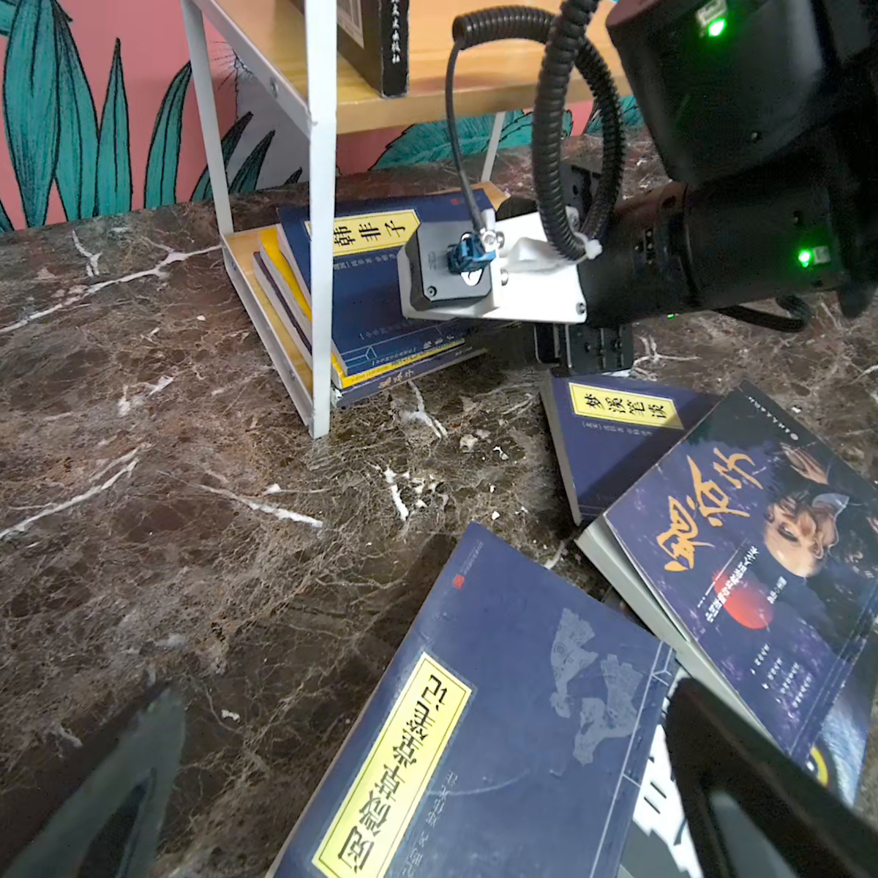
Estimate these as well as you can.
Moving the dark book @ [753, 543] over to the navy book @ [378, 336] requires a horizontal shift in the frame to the left.
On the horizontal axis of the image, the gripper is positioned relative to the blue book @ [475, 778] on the left.
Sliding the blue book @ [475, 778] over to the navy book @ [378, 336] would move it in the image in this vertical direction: up.
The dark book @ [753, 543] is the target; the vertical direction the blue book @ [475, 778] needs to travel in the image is up.
